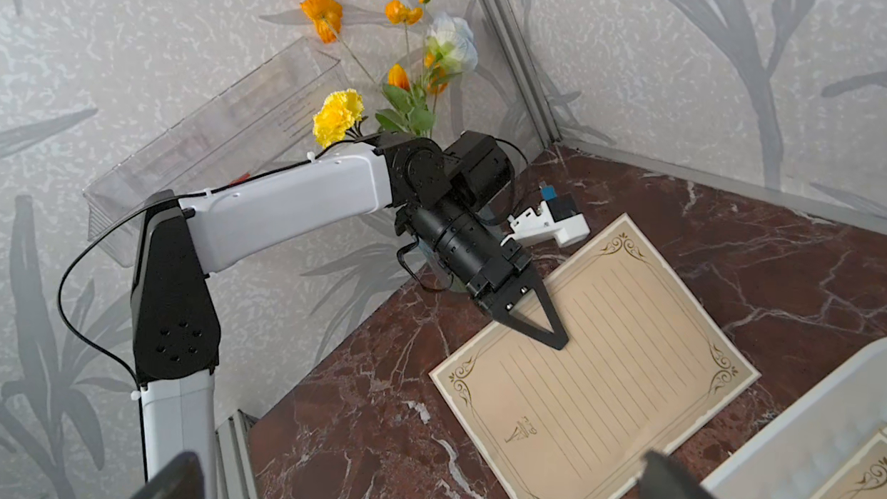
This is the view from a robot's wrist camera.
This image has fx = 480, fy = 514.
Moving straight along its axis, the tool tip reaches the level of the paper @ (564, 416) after 26.3 cm.
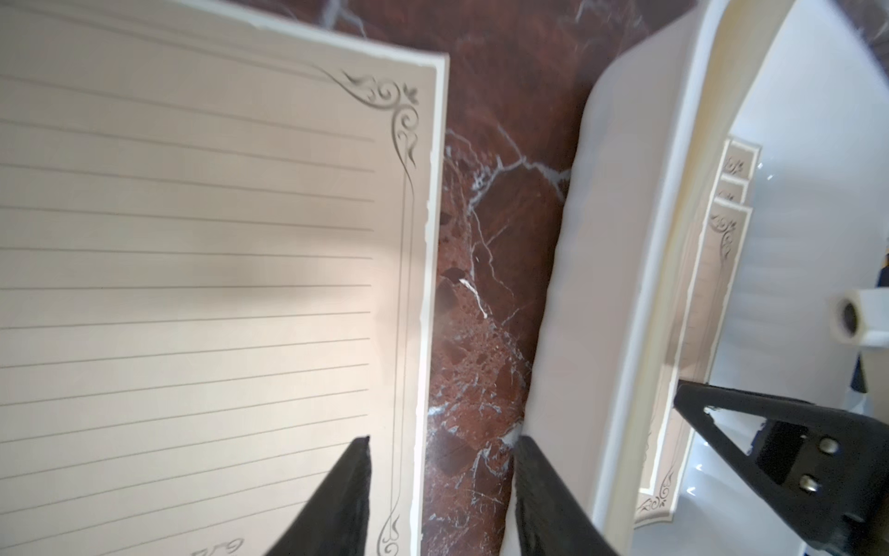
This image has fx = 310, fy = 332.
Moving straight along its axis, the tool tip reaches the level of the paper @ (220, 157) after 6.0 cm.
